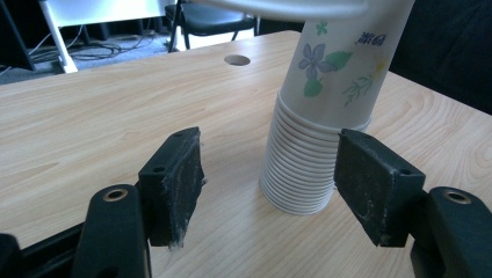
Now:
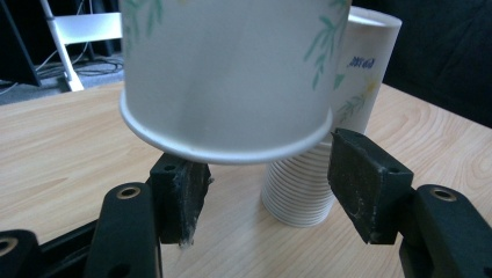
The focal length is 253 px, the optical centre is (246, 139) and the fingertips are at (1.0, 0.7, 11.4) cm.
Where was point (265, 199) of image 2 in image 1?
[263, 186]
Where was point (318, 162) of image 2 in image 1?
[319, 147]
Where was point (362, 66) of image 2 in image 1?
[372, 43]
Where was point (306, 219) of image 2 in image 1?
[307, 206]
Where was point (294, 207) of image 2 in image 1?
[294, 195]
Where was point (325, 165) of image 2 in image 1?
[328, 150]
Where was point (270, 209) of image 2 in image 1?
[269, 196]
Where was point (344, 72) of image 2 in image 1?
[351, 49]
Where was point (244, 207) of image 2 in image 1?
[242, 194]
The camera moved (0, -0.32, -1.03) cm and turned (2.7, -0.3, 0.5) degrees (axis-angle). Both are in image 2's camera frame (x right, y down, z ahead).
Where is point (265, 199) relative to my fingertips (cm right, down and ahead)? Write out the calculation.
Same point in image 1: (263, 186)
Lens distortion: small
Without the rotation = (263, 186) rotated by (-2.7, 0.3, -0.5) degrees = (265, 198)
Shift in y = 198 - 199 = -1 px, too small to triangulate
Depth ≈ 25.0 cm
Right of the camera = (x - centre x) · depth / focal length = (265 - 246) · 25.0 / 253 = 1.9 cm
Down from the camera = (y - centre y) · depth / focal length = (199 - 139) · 25.0 / 253 = 5.9 cm
From the fingertips = (right, down, depth) - fingertips = (1.9, 5.9, 25.0) - (1.0, 0.7, 11.4) = (0.9, 5.2, 13.6) cm
Between the fingers? no
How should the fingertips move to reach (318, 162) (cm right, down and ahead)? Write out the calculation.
Same point in image 1: (319, 147)
Lens distortion: small
Without the rotation = (319, 147) rotated by (-2.7, 0.3, -0.5) degrees = (321, 158)
Shift in y = 158 - 162 = -4 px, too small to triangulate
Depth ≈ 18.9 cm
Right of the camera = (x - centre x) · depth / focal length = (318 - 246) · 18.9 / 253 = 5.4 cm
Down from the camera = (y - centre y) · depth / focal length = (162 - 139) · 18.9 / 253 = 1.7 cm
From the fingertips = (right, down, depth) - fingertips = (5.4, 1.7, 18.9) - (1.0, 0.7, 11.4) = (4.4, 1.0, 7.5) cm
Between the fingers? no
